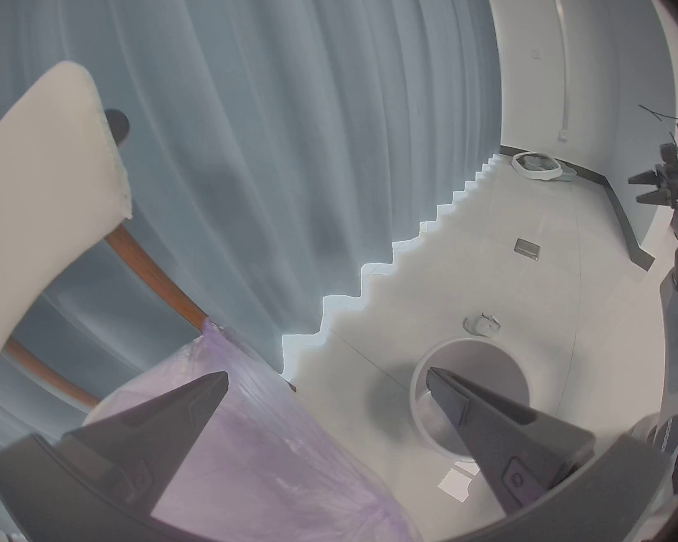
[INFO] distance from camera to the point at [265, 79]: 33.1 cm.
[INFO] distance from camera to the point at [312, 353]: 68.1 cm.
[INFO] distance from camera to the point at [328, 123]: 40.2 cm.
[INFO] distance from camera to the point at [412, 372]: 57.8 cm.
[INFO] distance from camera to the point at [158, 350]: 33.4 cm.
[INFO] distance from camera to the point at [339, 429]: 49.8 cm.
